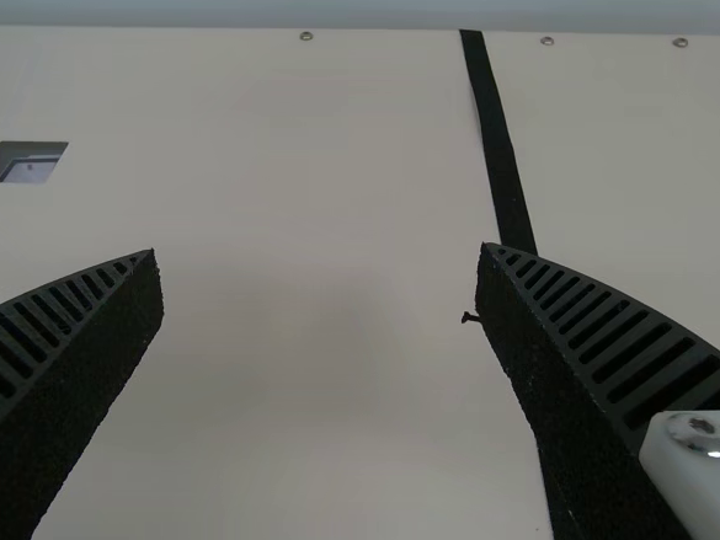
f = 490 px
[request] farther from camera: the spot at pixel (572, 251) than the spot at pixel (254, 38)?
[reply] No
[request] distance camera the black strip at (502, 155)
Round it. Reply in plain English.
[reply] Estimated at 40 cm.
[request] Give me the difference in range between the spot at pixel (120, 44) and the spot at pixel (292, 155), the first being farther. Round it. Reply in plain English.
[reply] Just about 10 cm.
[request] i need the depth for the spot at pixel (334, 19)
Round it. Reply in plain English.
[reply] I'd estimate 56 cm.
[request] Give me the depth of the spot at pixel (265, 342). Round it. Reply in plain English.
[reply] That's 29 cm.
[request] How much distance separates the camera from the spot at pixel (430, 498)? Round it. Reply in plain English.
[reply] That's 25 cm.
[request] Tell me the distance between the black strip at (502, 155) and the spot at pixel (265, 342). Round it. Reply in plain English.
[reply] approx 25 cm
